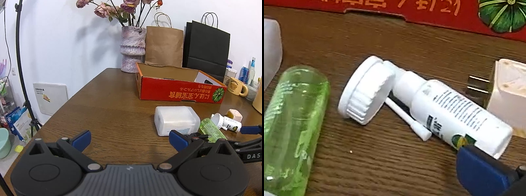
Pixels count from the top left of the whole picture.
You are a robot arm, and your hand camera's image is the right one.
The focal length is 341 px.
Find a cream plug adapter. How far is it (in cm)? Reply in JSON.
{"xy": [524, 97], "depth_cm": 18.8}
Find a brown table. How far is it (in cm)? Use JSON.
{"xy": [441, 175], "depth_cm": 18.0}
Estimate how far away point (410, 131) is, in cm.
20.8
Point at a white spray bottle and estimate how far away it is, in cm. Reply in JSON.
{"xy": [459, 111], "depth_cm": 18.5}
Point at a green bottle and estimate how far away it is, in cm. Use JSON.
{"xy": [288, 127], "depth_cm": 16.7}
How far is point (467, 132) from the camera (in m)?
0.18
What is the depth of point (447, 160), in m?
0.19
